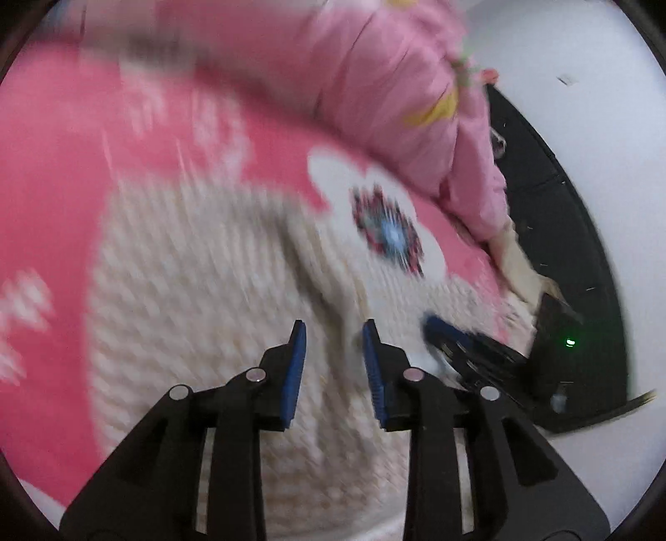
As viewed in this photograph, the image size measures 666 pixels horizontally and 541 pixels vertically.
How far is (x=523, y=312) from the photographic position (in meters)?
0.479

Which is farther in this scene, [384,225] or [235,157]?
[384,225]

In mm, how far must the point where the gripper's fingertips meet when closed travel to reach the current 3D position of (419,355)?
115

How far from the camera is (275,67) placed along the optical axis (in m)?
0.217

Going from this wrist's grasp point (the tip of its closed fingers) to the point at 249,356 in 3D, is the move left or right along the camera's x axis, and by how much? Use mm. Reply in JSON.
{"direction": "left", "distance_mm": 43}

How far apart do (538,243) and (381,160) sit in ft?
2.515

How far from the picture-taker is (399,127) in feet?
1.001

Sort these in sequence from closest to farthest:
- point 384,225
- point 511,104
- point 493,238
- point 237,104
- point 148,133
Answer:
point 148,133 → point 237,104 → point 384,225 → point 493,238 → point 511,104

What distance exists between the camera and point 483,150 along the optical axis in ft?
1.136

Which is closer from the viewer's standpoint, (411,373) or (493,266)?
(411,373)

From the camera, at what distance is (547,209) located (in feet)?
2.310

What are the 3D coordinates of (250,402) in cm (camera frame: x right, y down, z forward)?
(-2.6, 4.2, 6.7)

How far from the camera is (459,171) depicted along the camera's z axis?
38.7 cm

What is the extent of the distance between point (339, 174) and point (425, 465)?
28.5 centimetres

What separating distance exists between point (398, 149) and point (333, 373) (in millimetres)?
318

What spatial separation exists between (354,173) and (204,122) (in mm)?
186

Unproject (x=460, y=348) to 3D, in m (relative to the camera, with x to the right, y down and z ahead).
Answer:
(0.109, 0.072, 0.194)

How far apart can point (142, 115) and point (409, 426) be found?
27.9 cm

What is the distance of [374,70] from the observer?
0.235 m

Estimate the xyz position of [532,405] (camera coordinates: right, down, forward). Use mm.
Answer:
(146, 103, 125)

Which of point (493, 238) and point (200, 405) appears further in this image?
point (493, 238)

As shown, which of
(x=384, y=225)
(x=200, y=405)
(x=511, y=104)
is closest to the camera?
(x=200, y=405)

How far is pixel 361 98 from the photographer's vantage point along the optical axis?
0.889ft

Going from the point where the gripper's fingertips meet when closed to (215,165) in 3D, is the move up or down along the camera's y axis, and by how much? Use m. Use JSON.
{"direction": "up", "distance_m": 0.116}

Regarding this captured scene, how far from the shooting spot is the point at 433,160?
35.1 cm

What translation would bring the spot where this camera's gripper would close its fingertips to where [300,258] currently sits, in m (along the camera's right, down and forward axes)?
(-0.021, -0.039, 0.030)

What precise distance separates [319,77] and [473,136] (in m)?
0.264
